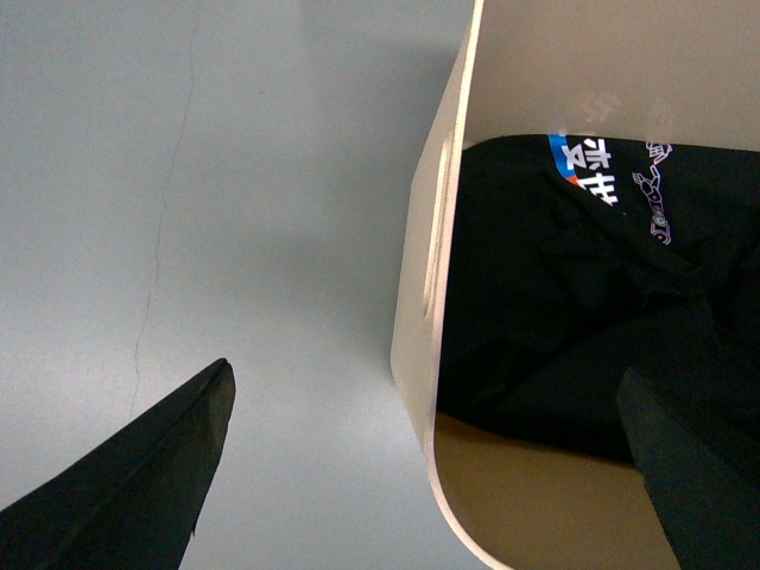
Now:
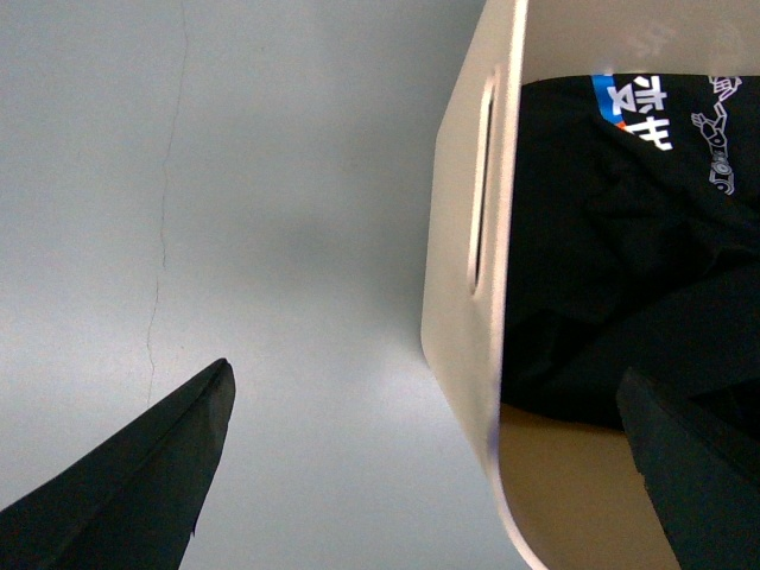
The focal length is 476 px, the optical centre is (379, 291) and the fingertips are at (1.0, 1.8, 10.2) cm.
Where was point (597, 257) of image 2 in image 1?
[548, 293]
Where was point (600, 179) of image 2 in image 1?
[553, 225]
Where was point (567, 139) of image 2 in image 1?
[525, 188]
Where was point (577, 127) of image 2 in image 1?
[535, 178]
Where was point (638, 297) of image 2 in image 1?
[584, 330]
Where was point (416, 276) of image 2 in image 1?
[388, 302]
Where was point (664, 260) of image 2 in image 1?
[606, 299]
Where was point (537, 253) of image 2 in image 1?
[493, 287]
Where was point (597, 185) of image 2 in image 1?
[550, 230]
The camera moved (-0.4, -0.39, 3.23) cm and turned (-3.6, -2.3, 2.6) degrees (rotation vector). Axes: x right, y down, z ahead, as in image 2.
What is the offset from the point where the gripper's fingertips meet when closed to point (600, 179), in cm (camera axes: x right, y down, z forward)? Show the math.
Same point in image 1: (553, 225)
Lens distortion: small
Corrected for the turn = (553, 225) rotated by (3.6, 2.3, -2.6) degrees = (573, 184)
Parallax in x = 573 - 600 = -27 px
Pixels from centre = 573 - 379 = 194 px
Depth = (focal length × move right - pixels from centre × move ahead) / parallax = (476 × (-0.4) - 194 × 3.23) / (-27) = (-190.4 - 626.62) / (-27) = -817.02 / (-27) = 30.3 cm
Right of the camera = (x - centre x) × depth / focal length = (600 - 379) × 30.3 / 476 = 14.1 cm
Down from the camera = (y - centre y) × depth / focal length = (179 - 291) × 30.3 / 476 = -7.1 cm
From the fingertips = (right, down, depth) - fingertips = (14.1, -7.1, 30.3) - (1.0, 1.8, 10.2) = (13.1, -8.9, 20.1) cm
Between the fingers? no
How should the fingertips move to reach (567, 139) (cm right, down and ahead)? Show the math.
Same point in image 1: (525, 188)
Lens distortion: small
Corrected for the turn = (525, 188) rotated by (3.6, 2.3, -2.6) degrees = (543, 147)
Parallax in x = 543 - 567 = -24 px
Pixels from centre = 543 - 379 = 164 px
Depth = (focal length × move right - pixels from centre × move ahead) / parallax = (476 × (-0.4) - 164 × 3.23) / (-24) = (-190.4 - 529.72) / (-24) = -720.12 / (-24) = 30.0 cm
Right of the camera = (x - centre x) × depth / focal length = (567 - 379) × 30.0 / 476 = 11.8 cm
Down from the camera = (y - centre y) × depth / focal length = (139 - 291) × 30.0 / 476 = -9.6 cm
From the fingertips = (right, down, depth) - fingertips = (11.8, -9.6, 30.0) - (1.0, 1.8, 10.2) = (10.8, -11.4, 19.8) cm
Between the fingers? no
